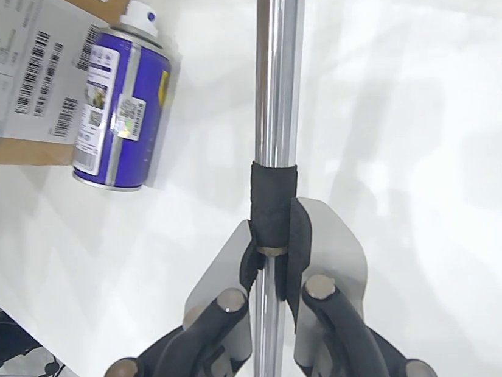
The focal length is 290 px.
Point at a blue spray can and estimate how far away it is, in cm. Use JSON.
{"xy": [129, 72], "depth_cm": 17.6}
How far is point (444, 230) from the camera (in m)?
0.151
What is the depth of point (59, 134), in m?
0.189
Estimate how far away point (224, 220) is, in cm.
20.4
